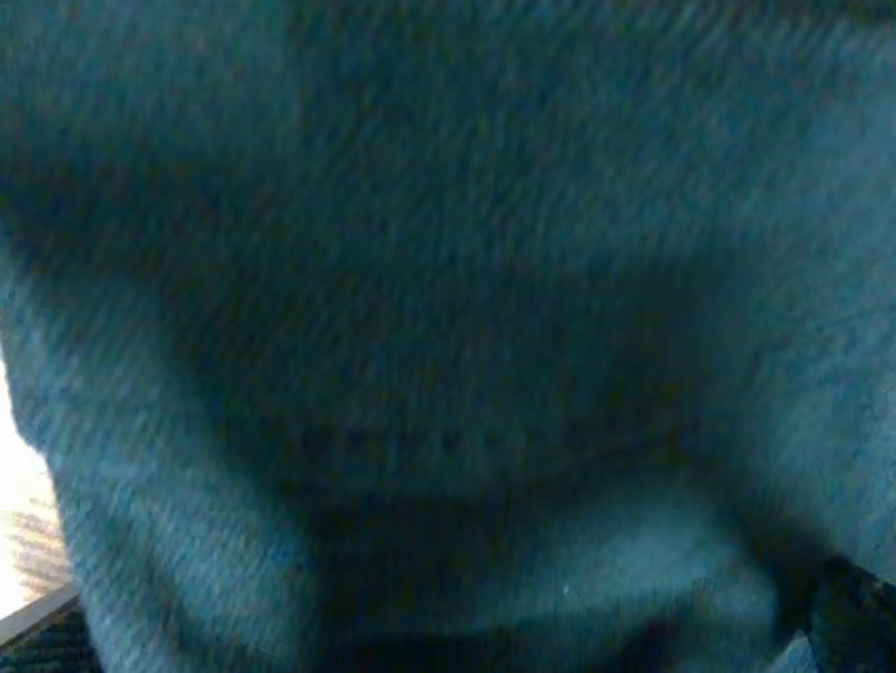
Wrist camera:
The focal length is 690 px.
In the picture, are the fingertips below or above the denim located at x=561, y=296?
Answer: below
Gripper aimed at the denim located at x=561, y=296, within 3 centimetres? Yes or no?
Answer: no
